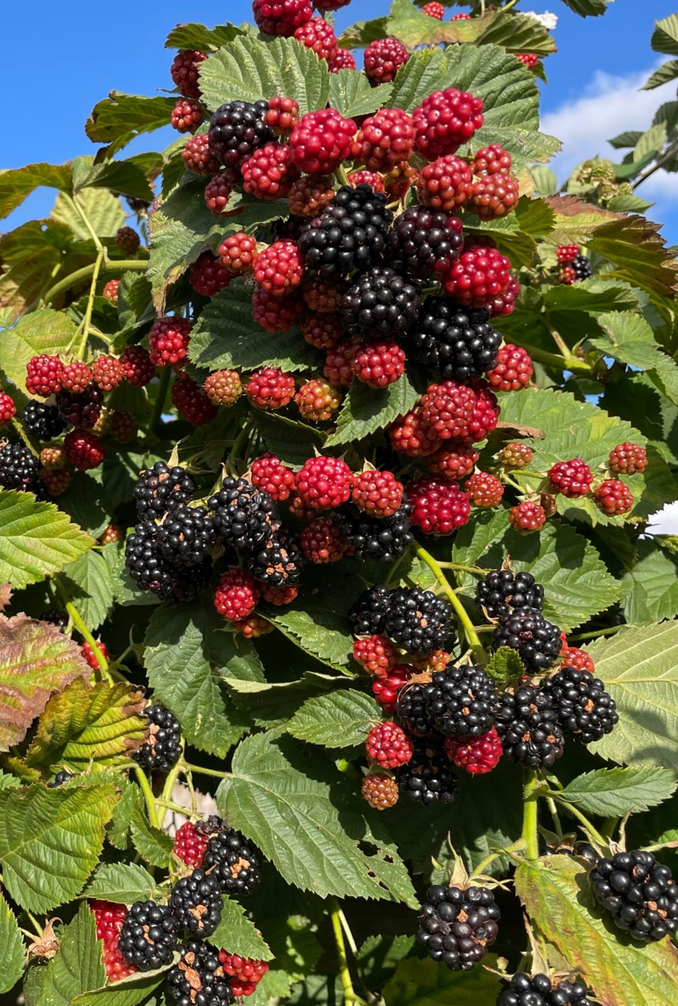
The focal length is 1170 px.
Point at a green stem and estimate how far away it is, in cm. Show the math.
Position in the image: (455, 604)
Edges: (421, 545), (485, 660)
Size in pixels = √((485 - 421)² + (660 - 545)²) = 132 px
Real size ≈ 3.6 cm
Distance from the camera = focal length × real size / size in pixels = 1170 × 3.6 / 132 = 31.9 cm
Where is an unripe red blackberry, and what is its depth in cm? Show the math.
Position in the image: (446, 122)
Edges: (416, 150), (473, 96)
Size in pixels = √((473 - 416)² + (150 - 96)²) = 79 px
Real size ≈ 2.0 cm
Distance from the camera = focal length × real size / size in pixels = 1170 × 2.0 / 79 = 29.6 cm
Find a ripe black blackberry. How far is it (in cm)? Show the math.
Position in the image: (347, 233)
Edges: (309, 267), (385, 195)
Size in pixels = √((385 - 309)² + (267 - 195)²) = 105 px
Real size ≈ 2.6 cm
Distance from the camera = focal length × real size / size in pixels = 1170 × 2.6 / 105 = 29.0 cm
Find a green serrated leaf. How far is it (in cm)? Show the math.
Position in the image: (311, 822)
Edges: (235, 760), (413, 905)
Size in pixels = √((413 - 235)² + (905 - 760)²) = 230 px
Real size ≈ 6.8 cm
Distance from the camera = focal length × real size / size in pixels = 1170 × 6.8 / 230 = 34.6 cm
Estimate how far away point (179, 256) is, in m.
0.337
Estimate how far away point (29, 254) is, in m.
0.445
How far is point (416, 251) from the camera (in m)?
0.289
